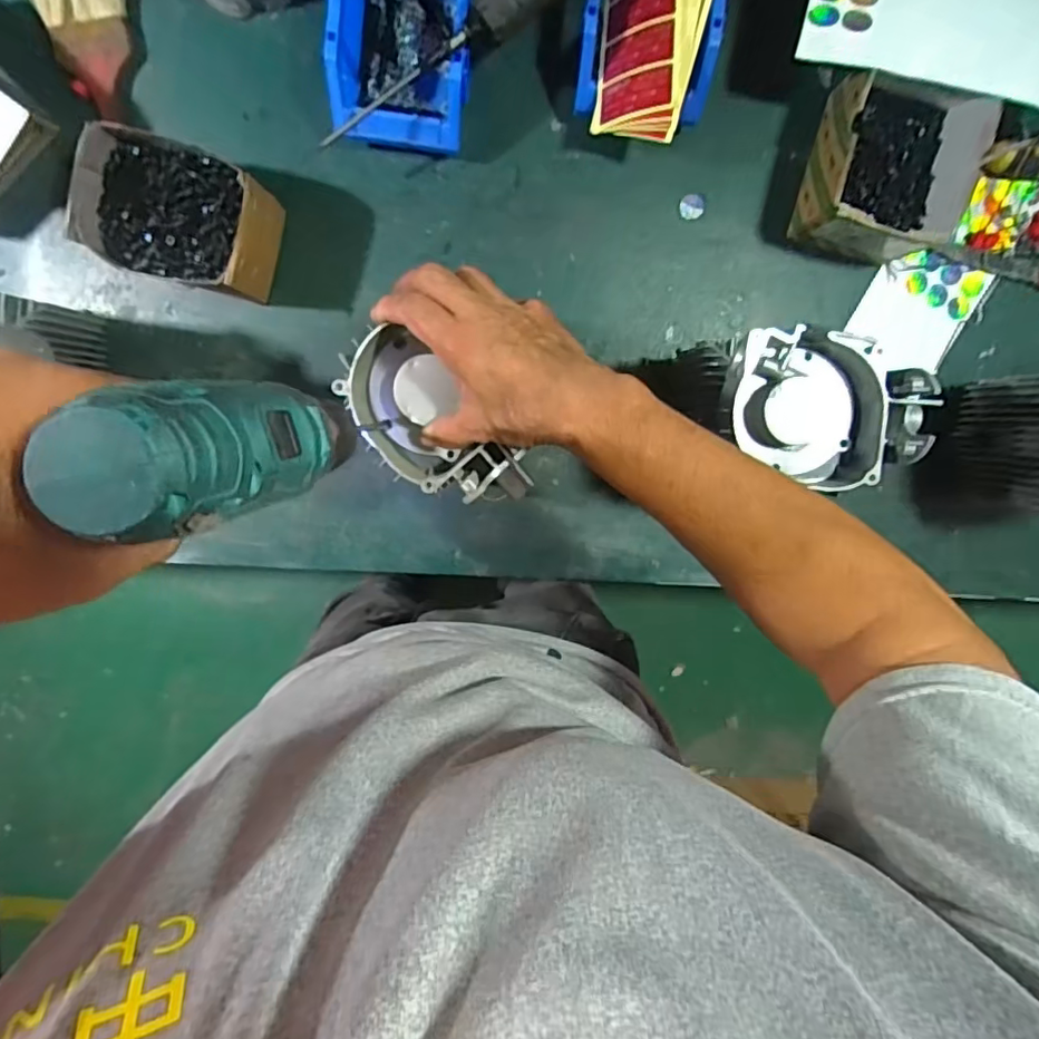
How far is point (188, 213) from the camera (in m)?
0.537
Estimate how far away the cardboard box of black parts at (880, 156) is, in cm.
57.7
